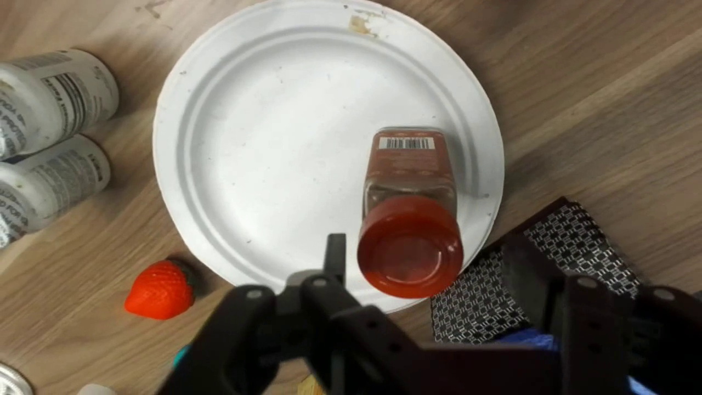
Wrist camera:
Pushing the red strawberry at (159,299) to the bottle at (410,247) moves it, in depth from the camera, closer
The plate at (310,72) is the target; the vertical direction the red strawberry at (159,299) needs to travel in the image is up.
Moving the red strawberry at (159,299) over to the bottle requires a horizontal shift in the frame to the right.
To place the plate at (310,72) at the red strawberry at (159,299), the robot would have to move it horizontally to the left in the image.
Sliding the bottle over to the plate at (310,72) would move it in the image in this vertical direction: up.
